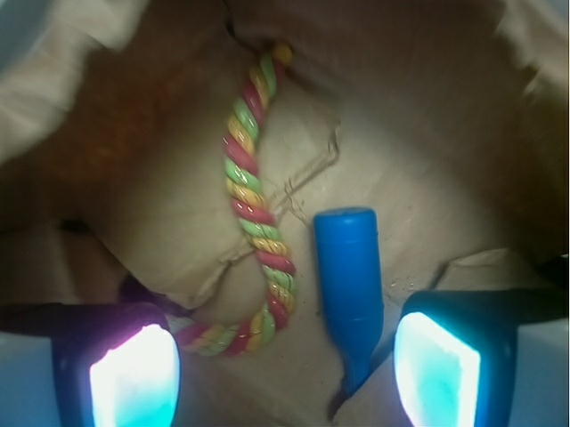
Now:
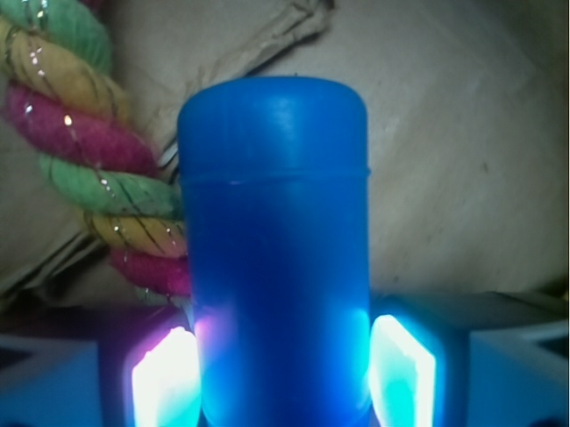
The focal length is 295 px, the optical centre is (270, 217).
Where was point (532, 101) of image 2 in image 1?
[432, 176]
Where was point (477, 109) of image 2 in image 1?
[404, 183]
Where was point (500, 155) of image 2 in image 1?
[416, 201]
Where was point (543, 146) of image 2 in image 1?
[440, 195]
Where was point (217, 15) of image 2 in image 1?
[296, 159]
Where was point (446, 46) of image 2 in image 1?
[387, 159]
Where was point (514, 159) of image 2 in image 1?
[424, 202]
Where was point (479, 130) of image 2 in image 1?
[405, 192]
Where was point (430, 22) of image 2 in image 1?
[380, 150]
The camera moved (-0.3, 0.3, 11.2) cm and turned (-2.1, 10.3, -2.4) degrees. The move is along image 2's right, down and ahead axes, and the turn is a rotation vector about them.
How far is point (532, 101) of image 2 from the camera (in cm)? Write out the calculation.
Match in image 1: (432, 176)
Lens distortion: too large to triangulate
Estimated depth ≈ 6.8 cm
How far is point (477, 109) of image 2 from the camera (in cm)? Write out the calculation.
Match in image 1: (404, 183)
Lens distortion: too large to triangulate
Estimated depth ≈ 6.8 cm
